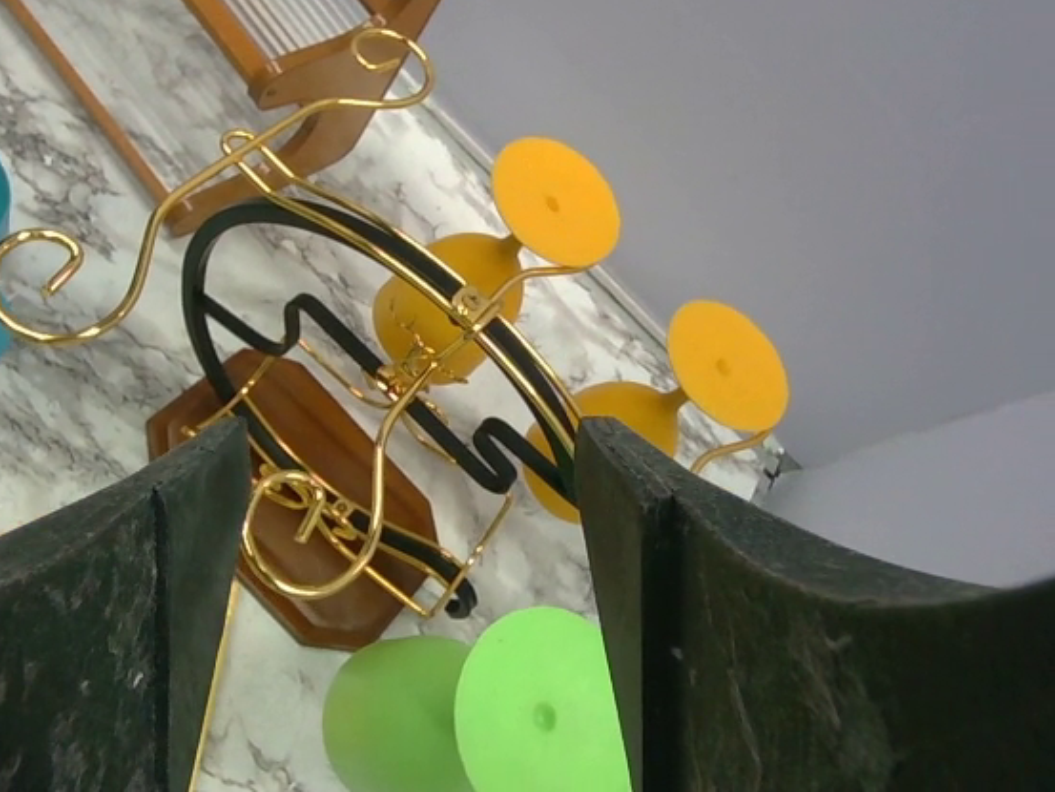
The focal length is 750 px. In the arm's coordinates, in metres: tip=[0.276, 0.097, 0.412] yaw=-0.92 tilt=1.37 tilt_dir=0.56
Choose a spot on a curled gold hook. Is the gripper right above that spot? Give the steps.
Curled gold hook: at (256, 142)
Spot straight below the gripper: (160, 625)
Offset right in the picture: about -0.017 m, ignoring height (the point only appears right of the landing spot because of the viewpoint)
Offset up in the picture: about 0.175 m
Picture right, in the arm's axes = (cos(yaw), sin(yaw)) = (cos(-0.92), sin(-0.92)) = (0.606, -0.796)
Picture up, in the arm's axes = (-sin(yaw), cos(yaw)) = (0.796, 0.606)
Move = offset right * picture right + offset up * picture up = -0.017 * (0.606, -0.796) + 0.175 * (0.796, 0.606) = (0.129, 0.120) m
Target = tip + move = (0.276, 0.097) + (0.129, 0.120) = (0.405, 0.217) m
Length of the move = sqrt(0.129^2 + 0.120^2) = 0.176 m
Lined up (within 0.02 m)? 0.176 >= 0.02, so no
